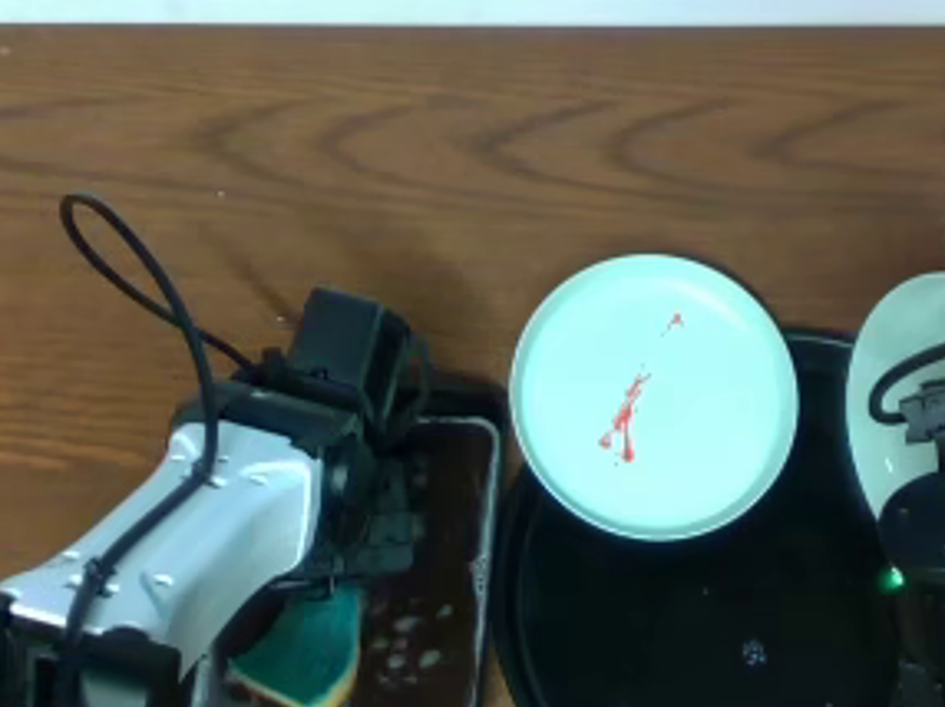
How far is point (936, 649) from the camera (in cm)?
58.1
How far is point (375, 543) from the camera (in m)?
0.846
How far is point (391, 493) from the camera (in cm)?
85.0
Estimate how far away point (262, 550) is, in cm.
61.7
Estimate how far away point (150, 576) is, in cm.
53.2
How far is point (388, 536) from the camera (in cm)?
84.6
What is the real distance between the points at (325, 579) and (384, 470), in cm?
7.0
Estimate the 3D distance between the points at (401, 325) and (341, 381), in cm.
5.3
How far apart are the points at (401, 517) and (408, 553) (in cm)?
2.1
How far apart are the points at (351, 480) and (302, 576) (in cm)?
17.4
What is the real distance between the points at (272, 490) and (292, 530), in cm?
2.9
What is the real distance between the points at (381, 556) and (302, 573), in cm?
4.5
